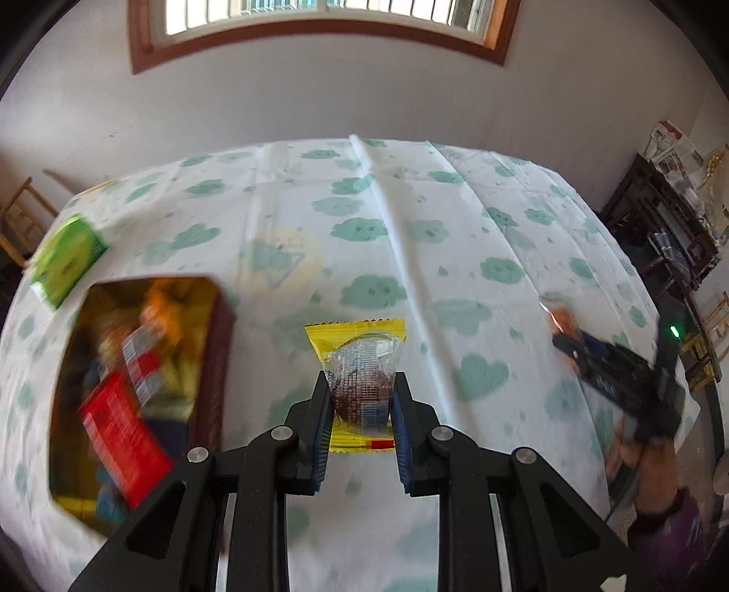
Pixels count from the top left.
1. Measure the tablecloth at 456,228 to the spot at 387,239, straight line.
I get 105 mm.
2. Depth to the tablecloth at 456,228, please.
Around 353 mm.
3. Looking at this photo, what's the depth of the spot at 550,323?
It's roughly 275 mm from the lens.
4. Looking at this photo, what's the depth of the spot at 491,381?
Approximately 239 mm.
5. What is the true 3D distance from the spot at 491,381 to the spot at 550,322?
It comes to 116 mm.
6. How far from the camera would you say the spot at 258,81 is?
About 747 mm from the camera.
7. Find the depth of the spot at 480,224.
Roughly 366 mm from the viewpoint.
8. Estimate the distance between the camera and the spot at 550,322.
275 mm, roughly.
